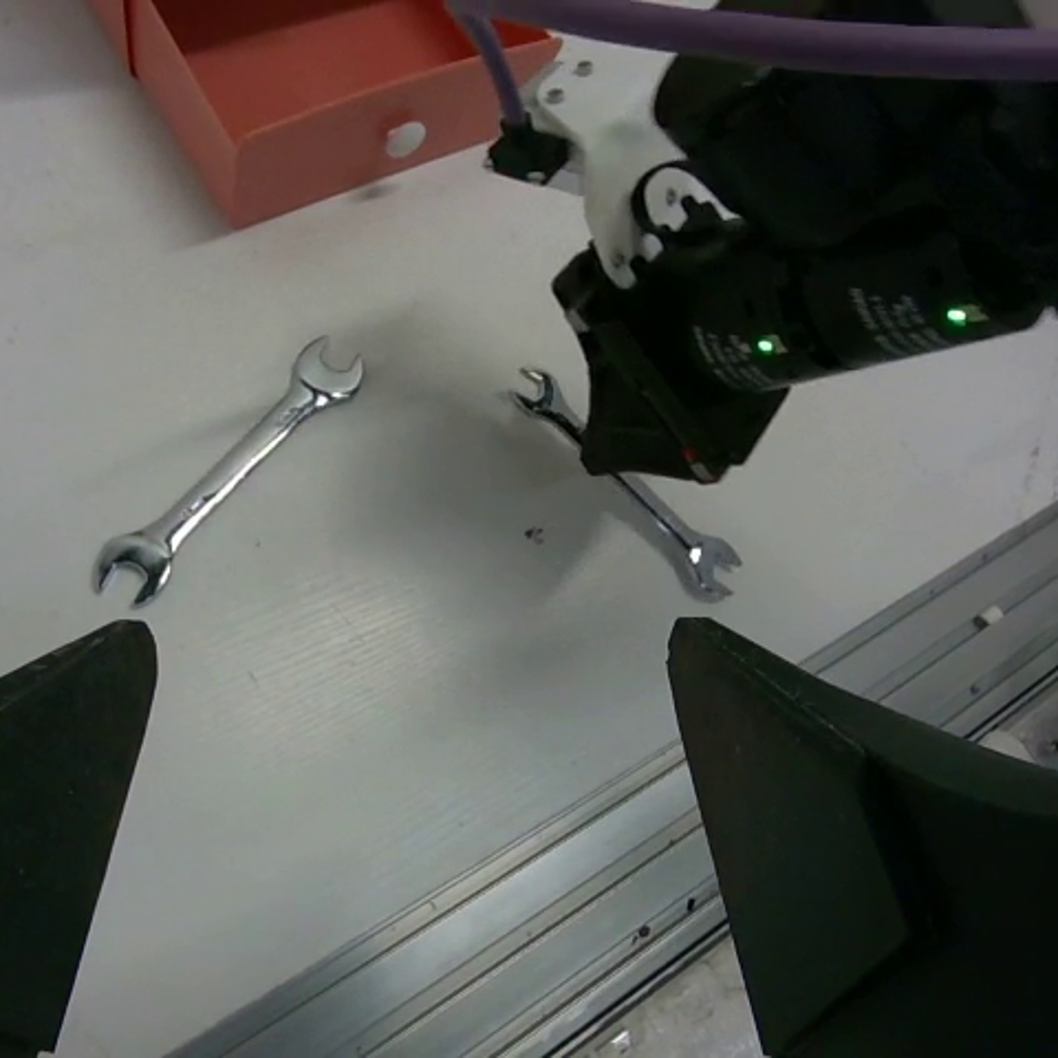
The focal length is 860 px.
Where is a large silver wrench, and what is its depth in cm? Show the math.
Position in the image: (320, 386)
Edges: (132, 570), (333, 369)
Size in the image = √((333 - 132)² + (570 - 369)²) = 284 px
Actual size ≈ 12.9 cm
Distance = focal length · actual size / size in the image = 860 · 12.9 / 284 = 39.1 cm
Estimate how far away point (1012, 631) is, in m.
0.48
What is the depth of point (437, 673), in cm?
37.6
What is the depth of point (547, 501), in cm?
41.8
